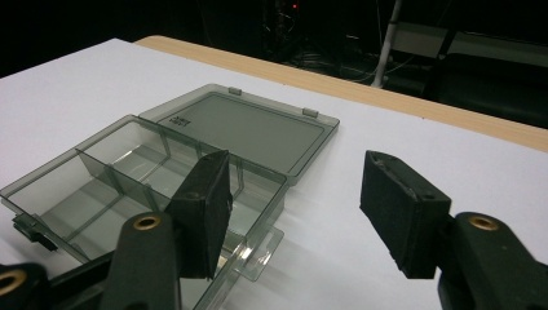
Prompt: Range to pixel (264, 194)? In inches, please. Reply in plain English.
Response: Roughly 11 inches from the viewpoint.

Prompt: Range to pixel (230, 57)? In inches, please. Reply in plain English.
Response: Roughly 22 inches from the viewpoint.

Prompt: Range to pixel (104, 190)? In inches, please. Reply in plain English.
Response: Roughly 11 inches from the viewpoint.

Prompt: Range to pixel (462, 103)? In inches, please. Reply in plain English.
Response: Roughly 33 inches from the viewpoint.

